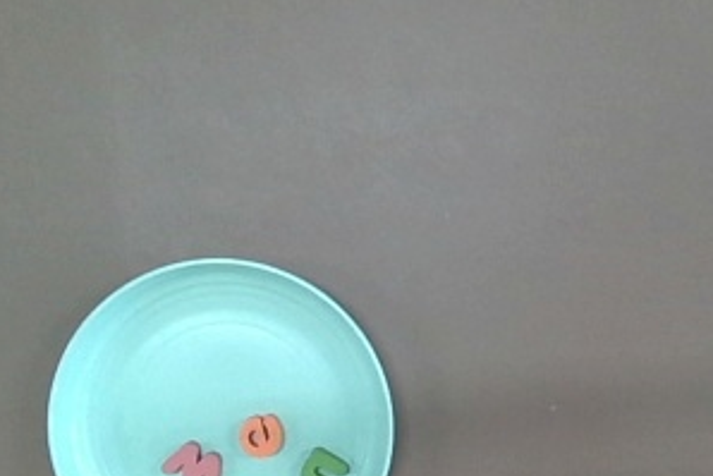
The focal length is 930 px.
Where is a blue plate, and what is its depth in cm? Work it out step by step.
Position in the image: (216, 362)
Endpoints: (49, 426), (393, 426)
Span in the image = 393 - 49 = 344 px
Physical span ~ 19.9 cm
Distance from the camera = focal length * physical span / span in the image = 930 * 19.9 / 344 = 53.8 cm
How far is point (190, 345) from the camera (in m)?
0.55
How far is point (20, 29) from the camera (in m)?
0.53
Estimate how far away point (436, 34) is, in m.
0.54
